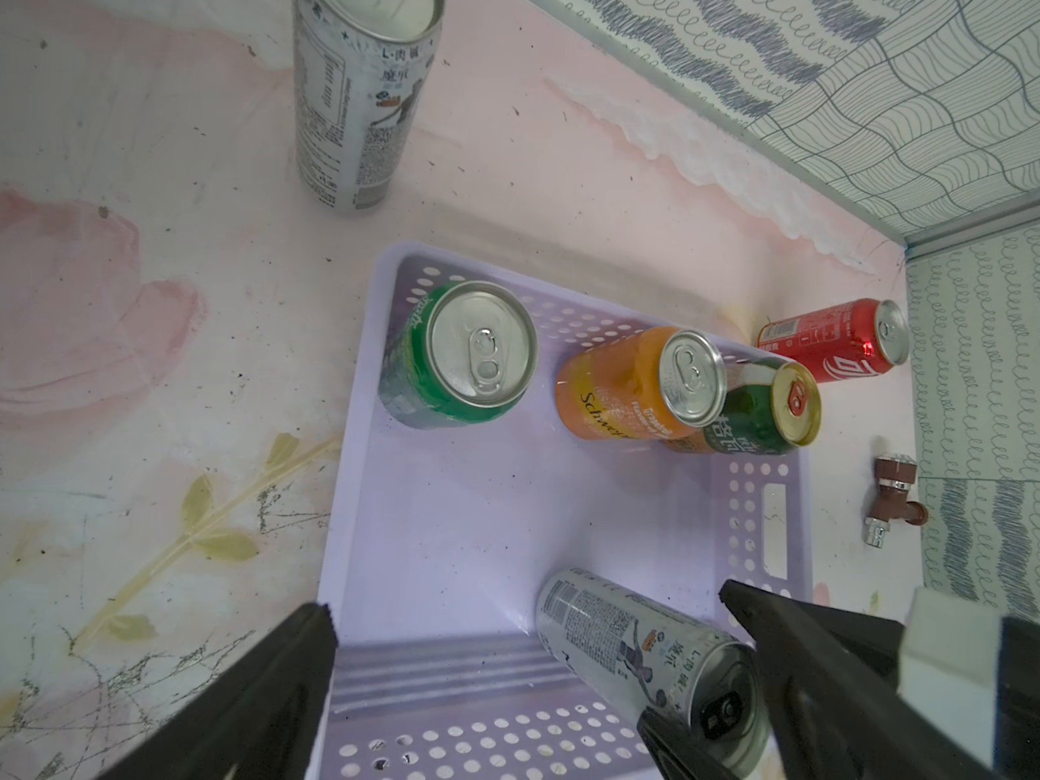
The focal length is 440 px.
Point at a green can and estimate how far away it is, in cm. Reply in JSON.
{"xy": [461, 357], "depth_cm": 19.7}
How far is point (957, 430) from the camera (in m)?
0.63
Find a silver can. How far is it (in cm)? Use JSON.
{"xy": [645, 655], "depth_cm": 21.7}
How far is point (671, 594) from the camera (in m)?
0.37
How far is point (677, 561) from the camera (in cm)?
38.1
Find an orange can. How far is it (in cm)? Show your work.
Pixel: (640, 388)
Endpoints: (640, 333), (641, 438)
Size in the image = √((641 − 640)² + (438 − 333)²) = 105 px
Actual size ≈ 6.1 cm
Distance from the camera = focal length × actual size ÷ size in the image = 440 × 6.1 ÷ 105 = 25.6 cm
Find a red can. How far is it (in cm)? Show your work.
Pixel: (850, 341)
Endpoints: (825, 309), (843, 379)
Size in the image = √((843 − 825)² + (379 − 309)²) = 72 px
Actual size ≈ 6.2 cm
Distance from the camera = focal length × actual size ÷ size in the image = 440 × 6.2 ÷ 72 = 37.9 cm
